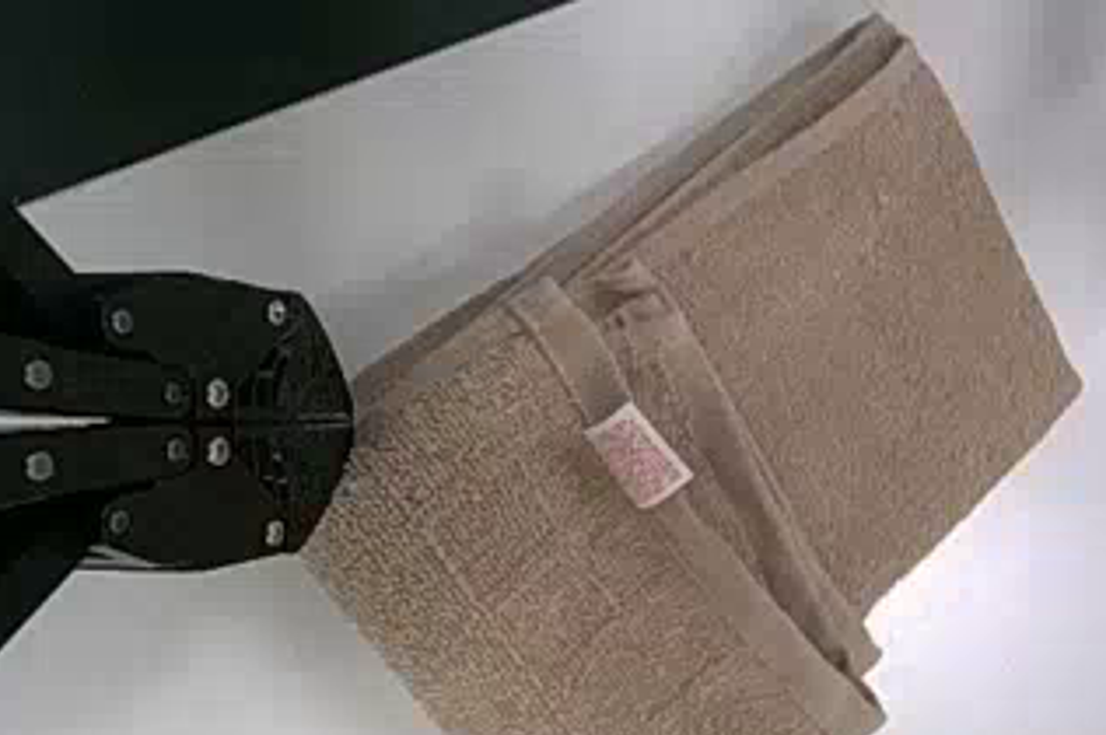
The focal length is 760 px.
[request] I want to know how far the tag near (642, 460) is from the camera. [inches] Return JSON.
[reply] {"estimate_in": 8.6}
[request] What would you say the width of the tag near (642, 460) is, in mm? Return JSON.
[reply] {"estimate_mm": 17}
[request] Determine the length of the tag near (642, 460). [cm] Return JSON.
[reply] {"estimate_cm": 2.9}
